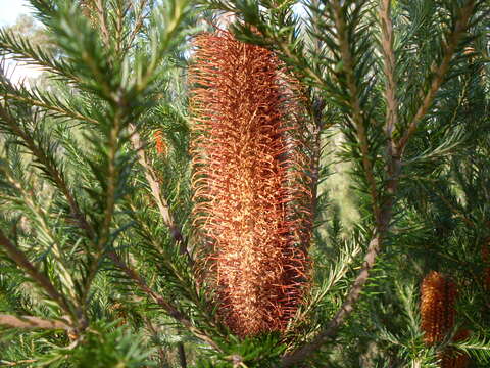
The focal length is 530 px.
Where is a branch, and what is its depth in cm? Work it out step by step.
Location: (157, 192)
Edge pixels: (130, 124), (191, 263)
Size in pixels = sqrt((191 - 130)^2 + (263 - 124)^2) = 152 px
True size: about 10.3 cm
Depth = focal length * true size / size in pixels = 530 * 10.3 / 152 = 35.9 cm
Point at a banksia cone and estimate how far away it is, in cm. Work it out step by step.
Location: (249, 182)
Edge pixels: (229, 33), (265, 331)
Size in pixels = sqrt((265 - 229)^2 + (331 - 33)^2) = 300 px
True size: about 16.8 cm
Depth = focal length * true size / size in pixels = 530 * 16.8 / 300 = 29.7 cm
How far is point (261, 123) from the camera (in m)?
0.29
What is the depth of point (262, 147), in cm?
29.3
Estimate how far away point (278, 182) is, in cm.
29.4
